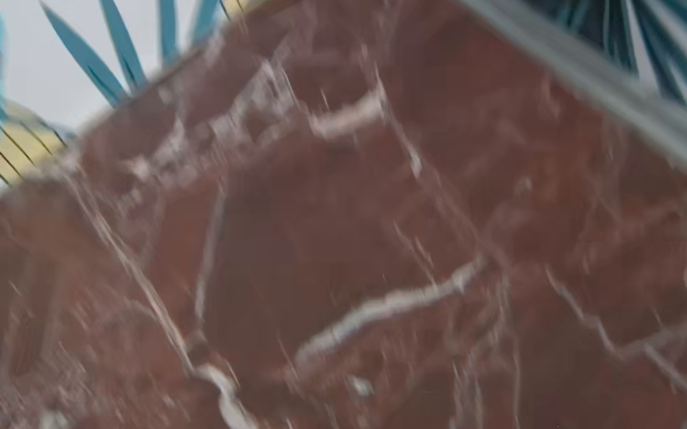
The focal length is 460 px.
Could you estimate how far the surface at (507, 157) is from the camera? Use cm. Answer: 31.6 cm.
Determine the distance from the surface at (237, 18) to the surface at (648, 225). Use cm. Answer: 39.6 cm.
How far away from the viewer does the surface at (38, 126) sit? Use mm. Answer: 475 mm.
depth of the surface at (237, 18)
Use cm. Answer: 46.8 cm.
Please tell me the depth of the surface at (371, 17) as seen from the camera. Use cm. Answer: 40.9 cm.
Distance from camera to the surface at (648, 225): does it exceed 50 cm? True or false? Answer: False.
